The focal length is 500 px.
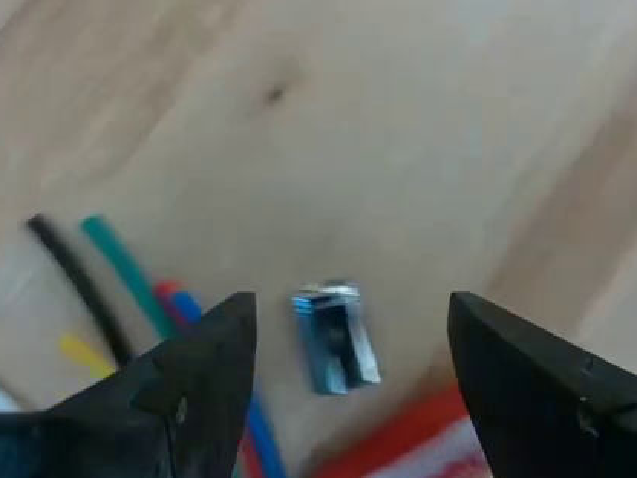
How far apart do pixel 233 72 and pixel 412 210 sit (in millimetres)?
63

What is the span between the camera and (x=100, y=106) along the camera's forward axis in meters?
0.131

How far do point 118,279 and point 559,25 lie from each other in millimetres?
146

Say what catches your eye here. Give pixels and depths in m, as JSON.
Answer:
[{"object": "red handle", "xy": [424, 448], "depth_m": 0.126}]

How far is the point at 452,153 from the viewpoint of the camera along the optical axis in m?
0.142

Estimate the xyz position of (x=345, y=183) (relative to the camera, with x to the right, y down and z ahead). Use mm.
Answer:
(7, -16, 139)

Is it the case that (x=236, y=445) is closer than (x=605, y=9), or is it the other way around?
(x=236, y=445)

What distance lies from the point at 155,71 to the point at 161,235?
45 millimetres

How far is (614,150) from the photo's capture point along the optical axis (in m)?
0.147

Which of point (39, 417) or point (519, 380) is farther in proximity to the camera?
point (519, 380)

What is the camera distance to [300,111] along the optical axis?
0.137 m

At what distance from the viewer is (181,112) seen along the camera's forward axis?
13.4 cm

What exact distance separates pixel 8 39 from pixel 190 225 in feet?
0.227

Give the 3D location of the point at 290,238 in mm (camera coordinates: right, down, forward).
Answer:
(-8, 0, 137)

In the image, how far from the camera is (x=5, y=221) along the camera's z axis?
129 mm

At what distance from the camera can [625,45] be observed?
148 millimetres

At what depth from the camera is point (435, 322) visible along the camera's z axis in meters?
0.141

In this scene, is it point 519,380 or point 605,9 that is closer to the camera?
point 519,380
